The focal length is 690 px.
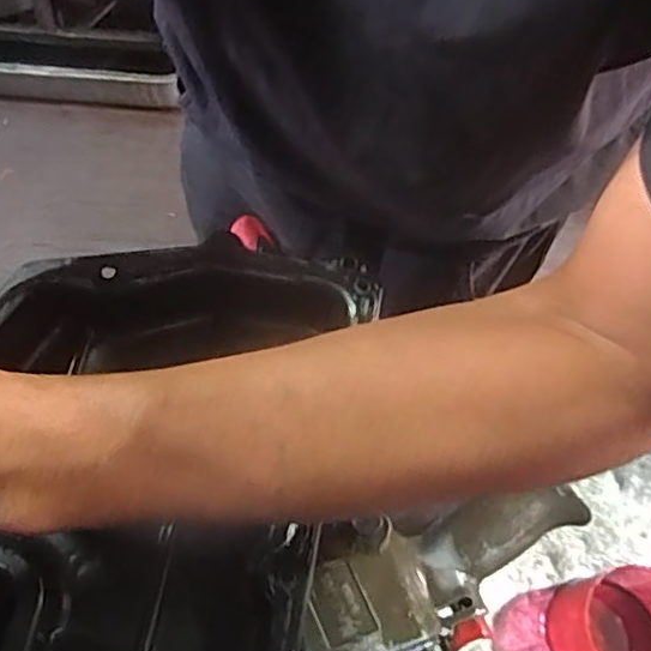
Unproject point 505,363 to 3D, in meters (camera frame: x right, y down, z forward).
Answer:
(0.057, 0.014, 0.244)

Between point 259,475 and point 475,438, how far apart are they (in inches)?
2.87

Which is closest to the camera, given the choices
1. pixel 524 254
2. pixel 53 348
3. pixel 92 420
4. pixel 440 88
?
pixel 92 420

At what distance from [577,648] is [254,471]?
0.914ft

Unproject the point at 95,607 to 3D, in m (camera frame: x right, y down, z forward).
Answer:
(-0.126, 0.154, 0.351)

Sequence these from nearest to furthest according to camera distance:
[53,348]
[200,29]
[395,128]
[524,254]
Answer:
[395,128], [200,29], [53,348], [524,254]

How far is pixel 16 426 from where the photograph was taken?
0.21 m

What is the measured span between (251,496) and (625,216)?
14.6 centimetres

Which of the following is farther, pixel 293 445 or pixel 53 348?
pixel 53 348

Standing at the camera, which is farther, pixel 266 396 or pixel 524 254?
pixel 524 254

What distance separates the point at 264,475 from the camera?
9.22 inches

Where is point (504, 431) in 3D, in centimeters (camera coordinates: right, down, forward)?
(5.7, 3.6, 24.1)

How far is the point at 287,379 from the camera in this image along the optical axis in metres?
0.24

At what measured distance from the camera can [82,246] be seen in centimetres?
145.7

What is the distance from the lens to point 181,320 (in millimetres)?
425

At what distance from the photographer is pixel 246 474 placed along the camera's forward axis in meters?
0.23

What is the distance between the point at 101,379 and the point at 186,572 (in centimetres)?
17.8

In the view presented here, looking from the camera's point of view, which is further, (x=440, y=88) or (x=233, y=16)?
(x=233, y=16)

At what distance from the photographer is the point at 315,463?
235 mm

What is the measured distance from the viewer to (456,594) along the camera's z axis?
1.224 ft

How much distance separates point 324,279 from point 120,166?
4.086ft

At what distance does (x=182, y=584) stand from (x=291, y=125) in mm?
249

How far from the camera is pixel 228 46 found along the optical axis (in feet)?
1.11
